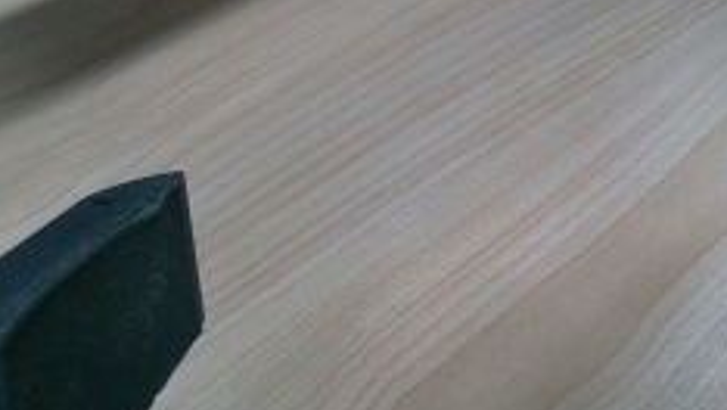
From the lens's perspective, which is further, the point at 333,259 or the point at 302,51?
the point at 302,51

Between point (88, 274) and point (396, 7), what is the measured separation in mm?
261

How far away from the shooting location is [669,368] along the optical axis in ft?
0.547

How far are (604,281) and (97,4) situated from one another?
0.309 meters

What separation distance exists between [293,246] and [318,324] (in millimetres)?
32

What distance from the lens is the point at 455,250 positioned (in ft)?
0.683

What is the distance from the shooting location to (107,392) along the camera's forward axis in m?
0.078

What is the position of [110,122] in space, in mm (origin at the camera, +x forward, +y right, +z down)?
(292, -103, -35)

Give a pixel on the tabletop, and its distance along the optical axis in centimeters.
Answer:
(542, 97), 24.7 centimeters

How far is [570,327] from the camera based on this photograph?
0.181 m

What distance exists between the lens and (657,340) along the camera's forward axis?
17.2 cm

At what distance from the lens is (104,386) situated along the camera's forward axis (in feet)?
0.256

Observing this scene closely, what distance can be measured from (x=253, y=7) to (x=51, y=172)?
12.4 centimetres

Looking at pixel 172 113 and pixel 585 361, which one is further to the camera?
pixel 172 113

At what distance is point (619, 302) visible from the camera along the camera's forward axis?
0.598 ft

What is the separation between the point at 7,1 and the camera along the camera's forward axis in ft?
1.308

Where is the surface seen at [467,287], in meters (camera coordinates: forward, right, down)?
(0.198, 0.031, 0.024)

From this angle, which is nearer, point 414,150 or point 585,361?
point 585,361
